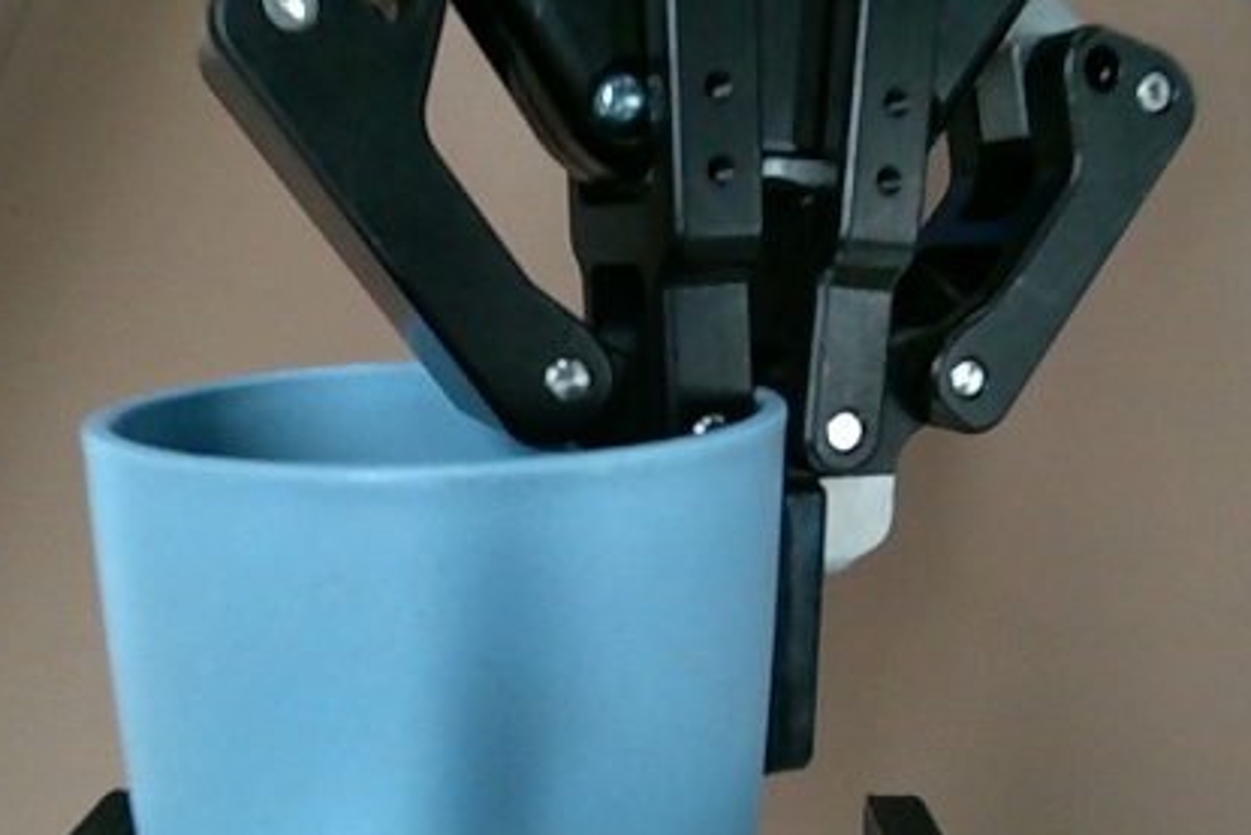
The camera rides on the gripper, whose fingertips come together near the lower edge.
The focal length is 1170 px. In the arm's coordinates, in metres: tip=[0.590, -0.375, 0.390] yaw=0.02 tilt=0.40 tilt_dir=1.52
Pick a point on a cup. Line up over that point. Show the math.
Cup: pixel (435, 724)
Where the gripper would land: (523, 816)
Gap right in the image ≈ -0.007 m
Gap up in the image ≈ 0.012 m
Image right, in the arm's axes = (cos(yaw), sin(yaw)) = (cos(0.02), sin(0.02)) = (1.000, 0.020)
Image up, in the arm's axes = (-sin(yaw), cos(yaw)) = (-0.020, 1.000)
Move = gap right · image right + gap up · image up = -0.007 · (1.000, 0.020) + 0.012 · (-0.020, 1.000) = (-0.007, 0.012) m
Goal = tip + move = (0.590, -0.375) + (-0.007, 0.012) = (0.583, -0.363) m
Length of the move = √((-0.007)² + 0.012²) = 0.014 m
Lined up already (within 0.02 m)? 0.014 < 0.02, so yes
